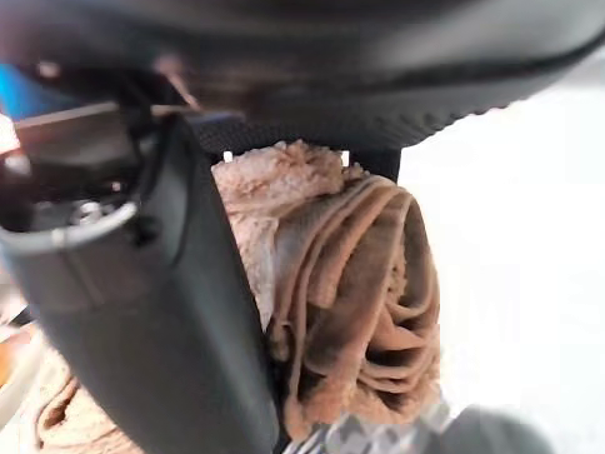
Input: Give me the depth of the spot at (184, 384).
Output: 6.8 cm
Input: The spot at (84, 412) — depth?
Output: 8.9 cm
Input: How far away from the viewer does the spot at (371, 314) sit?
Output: 8.5 cm
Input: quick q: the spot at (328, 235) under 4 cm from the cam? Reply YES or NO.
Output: NO
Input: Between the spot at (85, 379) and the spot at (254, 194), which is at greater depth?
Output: the spot at (254, 194)
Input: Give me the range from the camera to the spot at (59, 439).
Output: 8.9 cm
